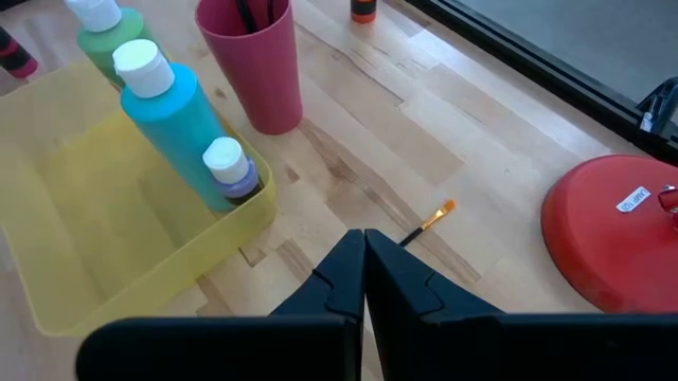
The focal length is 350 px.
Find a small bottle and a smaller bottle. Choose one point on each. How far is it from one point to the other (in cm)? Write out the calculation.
Small bottle: pixel (231, 167), depth ≈ 22.9 cm
Smaller bottle: pixel (113, 24), depth ≈ 24.1 cm
Difference across the image ≈ 13.4 cm
Depth difference = 24.1 - 22.9 = 1.2 cm
Total distance = sqrt(difference across the image^2 + depth difference^2) = sqrt(13.4^2 + 1.2^2) = 13.5 cm
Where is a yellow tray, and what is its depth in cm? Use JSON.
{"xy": [117, 236], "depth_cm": 32.1}
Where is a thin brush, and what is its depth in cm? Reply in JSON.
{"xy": [450, 205], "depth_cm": 31.6}
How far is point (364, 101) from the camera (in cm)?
38.3
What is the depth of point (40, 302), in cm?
23.0
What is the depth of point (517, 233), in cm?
30.0
